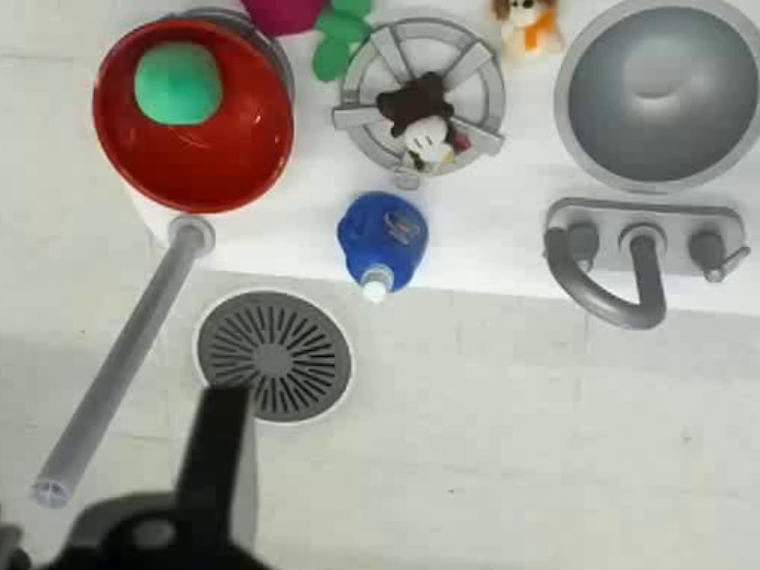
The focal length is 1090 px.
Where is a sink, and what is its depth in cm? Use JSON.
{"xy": [664, 98], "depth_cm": 86.5}
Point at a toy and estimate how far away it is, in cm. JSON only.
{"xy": [417, 103], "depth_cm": 86.4}
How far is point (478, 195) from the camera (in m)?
0.922
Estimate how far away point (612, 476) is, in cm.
157.3
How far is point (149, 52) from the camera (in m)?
0.844
